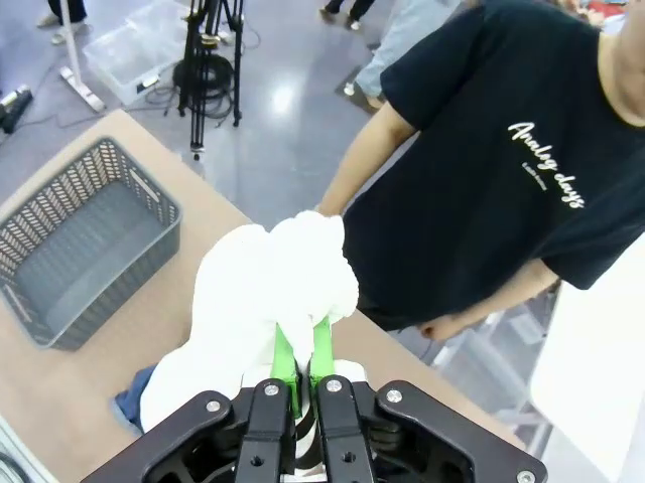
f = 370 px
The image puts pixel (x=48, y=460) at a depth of 0.41 metres.
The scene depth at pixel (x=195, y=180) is 0.68 metres.
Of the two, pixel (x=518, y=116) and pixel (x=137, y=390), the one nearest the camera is pixel (x=518, y=116).
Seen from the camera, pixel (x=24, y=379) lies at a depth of 0.45 metres.
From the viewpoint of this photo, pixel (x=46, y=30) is 1.70 metres away.
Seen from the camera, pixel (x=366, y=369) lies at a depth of 0.63 metres.
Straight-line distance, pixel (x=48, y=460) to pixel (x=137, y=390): 0.23 metres.
